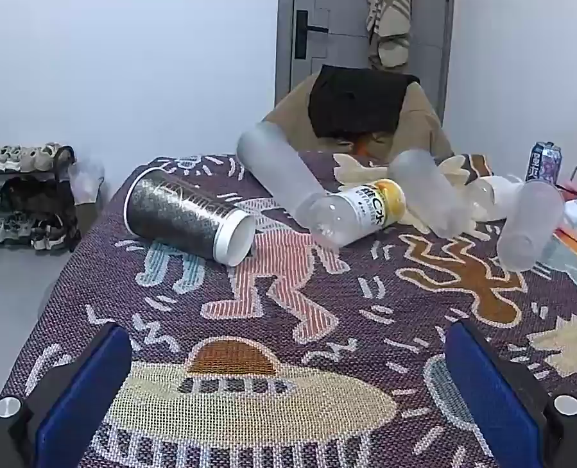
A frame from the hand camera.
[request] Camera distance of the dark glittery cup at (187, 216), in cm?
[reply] 40.9 cm, roughly.
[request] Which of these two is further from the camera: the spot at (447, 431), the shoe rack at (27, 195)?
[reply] The shoe rack at (27, 195), it's more distant.
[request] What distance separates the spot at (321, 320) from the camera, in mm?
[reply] 355 mm.
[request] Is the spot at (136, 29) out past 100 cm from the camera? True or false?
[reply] true
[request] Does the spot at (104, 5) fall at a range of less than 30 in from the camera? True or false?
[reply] false
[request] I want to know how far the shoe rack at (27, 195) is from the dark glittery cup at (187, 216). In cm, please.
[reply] 175.0 cm
